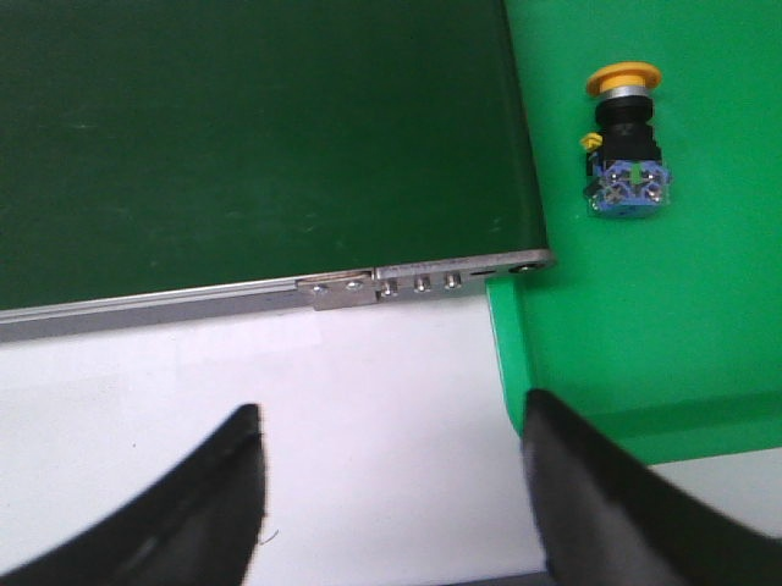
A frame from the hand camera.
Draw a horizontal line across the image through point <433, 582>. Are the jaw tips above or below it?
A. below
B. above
B
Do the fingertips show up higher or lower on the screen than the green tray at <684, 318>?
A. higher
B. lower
B
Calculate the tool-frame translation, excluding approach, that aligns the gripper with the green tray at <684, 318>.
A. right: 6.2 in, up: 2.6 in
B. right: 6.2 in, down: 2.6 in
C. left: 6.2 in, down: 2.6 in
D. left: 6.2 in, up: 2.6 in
B
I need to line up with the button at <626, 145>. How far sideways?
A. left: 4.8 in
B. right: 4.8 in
B
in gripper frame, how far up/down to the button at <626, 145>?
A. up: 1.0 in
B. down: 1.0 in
A
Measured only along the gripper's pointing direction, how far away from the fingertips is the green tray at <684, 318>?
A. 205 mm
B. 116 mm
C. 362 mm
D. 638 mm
A
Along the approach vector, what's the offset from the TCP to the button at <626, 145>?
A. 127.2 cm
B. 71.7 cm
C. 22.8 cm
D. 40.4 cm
C
